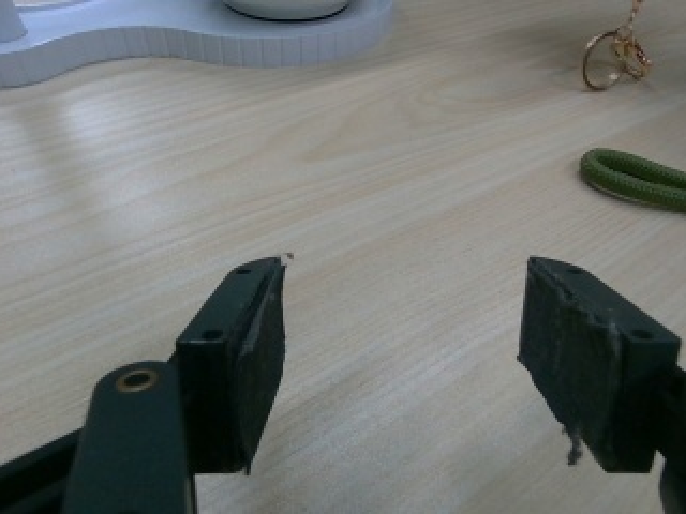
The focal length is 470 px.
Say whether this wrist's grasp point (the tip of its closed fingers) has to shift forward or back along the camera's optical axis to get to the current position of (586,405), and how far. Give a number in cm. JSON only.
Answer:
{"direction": "back", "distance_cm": 3.9}

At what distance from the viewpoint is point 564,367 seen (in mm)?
81

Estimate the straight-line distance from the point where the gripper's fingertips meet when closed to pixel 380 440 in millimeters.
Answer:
38

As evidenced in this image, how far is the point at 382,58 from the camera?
267mm

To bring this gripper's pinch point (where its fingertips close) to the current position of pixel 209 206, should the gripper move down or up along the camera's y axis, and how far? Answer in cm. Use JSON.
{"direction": "up", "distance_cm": 2.6}

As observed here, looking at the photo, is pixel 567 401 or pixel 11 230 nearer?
pixel 567 401

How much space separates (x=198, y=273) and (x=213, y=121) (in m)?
0.092

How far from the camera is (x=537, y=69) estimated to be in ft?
0.884

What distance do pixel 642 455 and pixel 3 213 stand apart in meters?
0.192

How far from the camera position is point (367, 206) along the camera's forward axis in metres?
0.176

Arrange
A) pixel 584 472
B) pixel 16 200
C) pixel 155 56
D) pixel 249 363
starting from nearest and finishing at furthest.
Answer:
pixel 249 363 < pixel 584 472 < pixel 16 200 < pixel 155 56

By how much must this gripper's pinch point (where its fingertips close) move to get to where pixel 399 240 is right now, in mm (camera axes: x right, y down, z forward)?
(5, -13, 51)

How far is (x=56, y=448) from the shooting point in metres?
0.061

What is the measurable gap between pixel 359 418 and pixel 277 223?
0.077 metres

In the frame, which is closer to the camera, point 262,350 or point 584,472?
point 262,350

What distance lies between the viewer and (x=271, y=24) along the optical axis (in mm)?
252

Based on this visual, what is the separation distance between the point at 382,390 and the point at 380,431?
0.037 feet

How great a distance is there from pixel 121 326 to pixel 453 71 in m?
0.218

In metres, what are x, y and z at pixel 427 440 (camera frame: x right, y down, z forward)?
(0.021, 0.046, 0.115)

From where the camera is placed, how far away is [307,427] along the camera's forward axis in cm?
11.6

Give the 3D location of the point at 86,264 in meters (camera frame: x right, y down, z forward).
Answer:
(-0.080, 0.002, 0.149)

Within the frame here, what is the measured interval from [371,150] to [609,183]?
9.9 cm

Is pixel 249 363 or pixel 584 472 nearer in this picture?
pixel 249 363

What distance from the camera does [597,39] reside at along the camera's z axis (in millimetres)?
274

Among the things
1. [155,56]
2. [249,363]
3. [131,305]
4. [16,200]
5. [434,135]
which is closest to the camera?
[249,363]

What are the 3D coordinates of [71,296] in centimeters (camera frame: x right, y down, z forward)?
(-8.0, 1.2, 14.0)

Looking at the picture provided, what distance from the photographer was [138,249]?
0.154 metres
